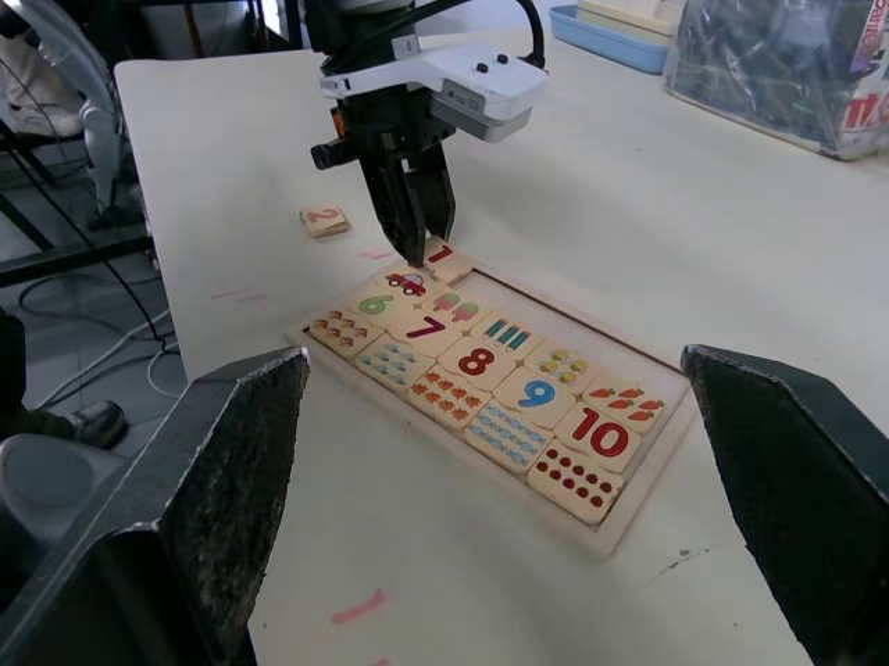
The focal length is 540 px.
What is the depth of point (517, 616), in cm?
19.1
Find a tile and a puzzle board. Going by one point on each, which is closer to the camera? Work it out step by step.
Tile: pixel (566, 475), depth ≈ 23.4 cm
Puzzle board: pixel (570, 415), depth ≈ 25.9 cm
Comparison: 23.4 < 25.9
Closer: tile
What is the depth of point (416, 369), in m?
0.279
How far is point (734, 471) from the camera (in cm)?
8.5
